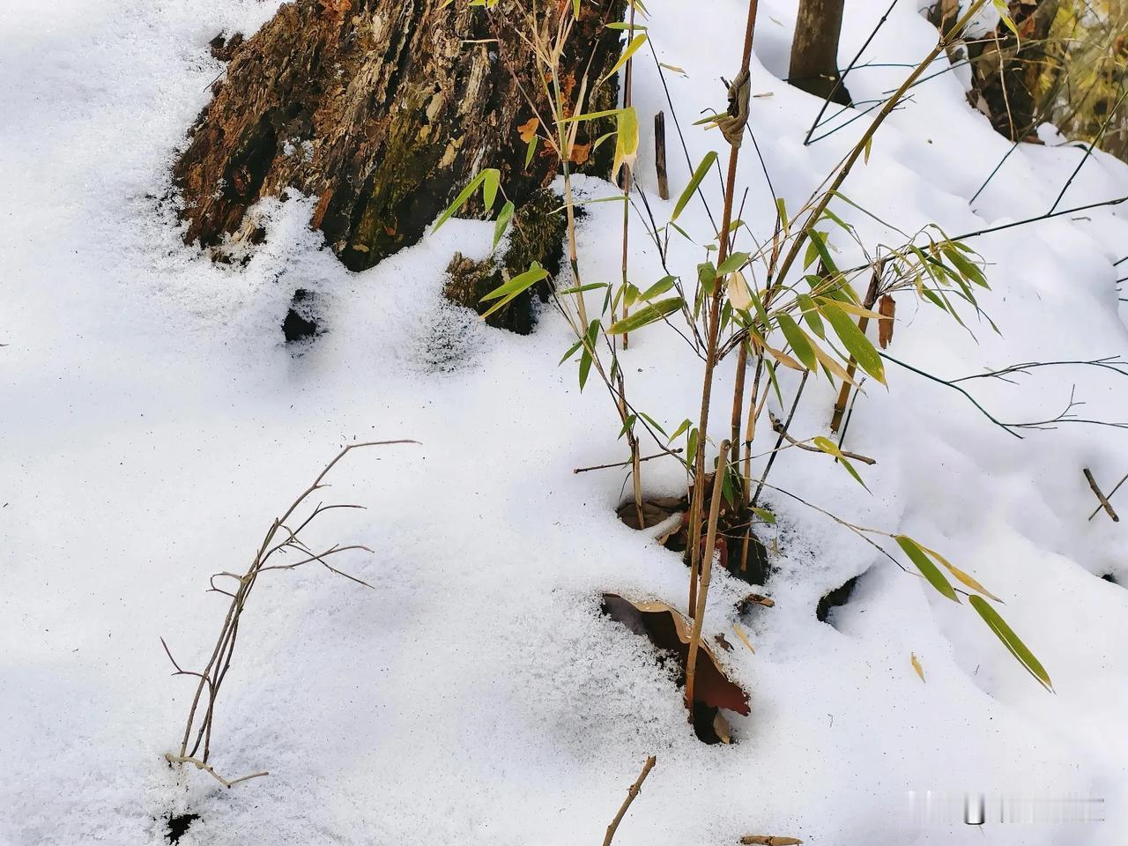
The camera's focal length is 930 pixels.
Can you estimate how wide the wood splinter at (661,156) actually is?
1.5 cm
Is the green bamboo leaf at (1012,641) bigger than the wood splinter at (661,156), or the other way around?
the wood splinter
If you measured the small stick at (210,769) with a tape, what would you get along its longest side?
8.8 cm
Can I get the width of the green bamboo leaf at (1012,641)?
1.2 cm
